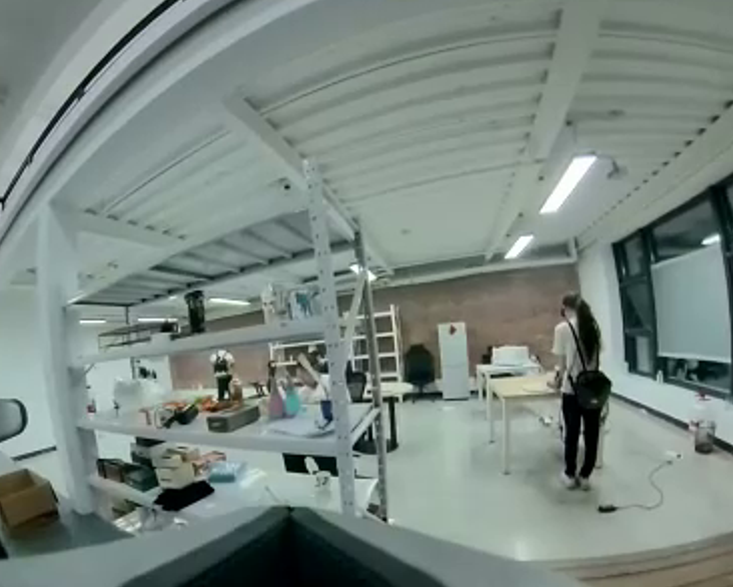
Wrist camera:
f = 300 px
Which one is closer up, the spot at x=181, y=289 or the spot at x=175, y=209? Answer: spot at x=181, y=289
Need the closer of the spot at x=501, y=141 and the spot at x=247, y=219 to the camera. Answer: spot at x=247, y=219
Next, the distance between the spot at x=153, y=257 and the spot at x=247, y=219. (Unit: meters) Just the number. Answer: 0.55
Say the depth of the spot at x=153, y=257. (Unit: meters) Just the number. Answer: 1.19
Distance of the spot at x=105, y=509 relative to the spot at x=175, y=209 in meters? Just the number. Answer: 2.78
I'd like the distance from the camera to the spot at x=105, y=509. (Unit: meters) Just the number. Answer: 1.27
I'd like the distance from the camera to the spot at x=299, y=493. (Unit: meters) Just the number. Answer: 1.26
